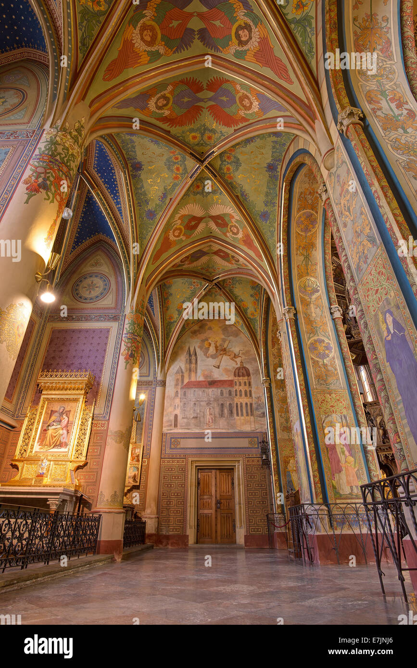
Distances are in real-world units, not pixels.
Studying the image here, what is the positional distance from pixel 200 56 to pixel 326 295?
5742mm

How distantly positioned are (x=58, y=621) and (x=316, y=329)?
23.3 feet

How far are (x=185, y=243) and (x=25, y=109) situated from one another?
217 inches

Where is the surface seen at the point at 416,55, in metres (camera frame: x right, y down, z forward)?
(2.70, -3.62, 4.52)

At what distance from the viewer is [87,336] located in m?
10.6

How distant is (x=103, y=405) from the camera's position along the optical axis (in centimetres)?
954

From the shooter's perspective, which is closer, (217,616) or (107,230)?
(217,616)

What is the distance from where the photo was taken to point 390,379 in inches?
135

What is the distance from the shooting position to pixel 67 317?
10.8 meters

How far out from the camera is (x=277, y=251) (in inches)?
370

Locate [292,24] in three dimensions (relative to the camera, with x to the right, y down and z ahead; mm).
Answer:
(1430, -5266, 5914)

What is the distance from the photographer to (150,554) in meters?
8.74

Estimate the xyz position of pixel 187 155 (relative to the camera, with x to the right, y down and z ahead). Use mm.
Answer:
(-542, -4671, 9125)

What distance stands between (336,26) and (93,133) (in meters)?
4.40

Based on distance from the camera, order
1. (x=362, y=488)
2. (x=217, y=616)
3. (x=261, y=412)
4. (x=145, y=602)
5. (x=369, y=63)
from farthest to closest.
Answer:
(x=261, y=412), (x=369, y=63), (x=362, y=488), (x=145, y=602), (x=217, y=616)

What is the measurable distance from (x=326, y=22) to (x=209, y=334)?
11.1m

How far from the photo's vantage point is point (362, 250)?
4.05 metres

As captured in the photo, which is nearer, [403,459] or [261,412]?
[403,459]

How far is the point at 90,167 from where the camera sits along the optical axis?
925cm

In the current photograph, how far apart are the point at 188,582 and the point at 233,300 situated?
11.4 meters

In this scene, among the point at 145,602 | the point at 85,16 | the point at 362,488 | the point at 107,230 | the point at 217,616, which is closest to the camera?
the point at 217,616

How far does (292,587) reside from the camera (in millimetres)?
3484

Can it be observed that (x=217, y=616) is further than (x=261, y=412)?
No
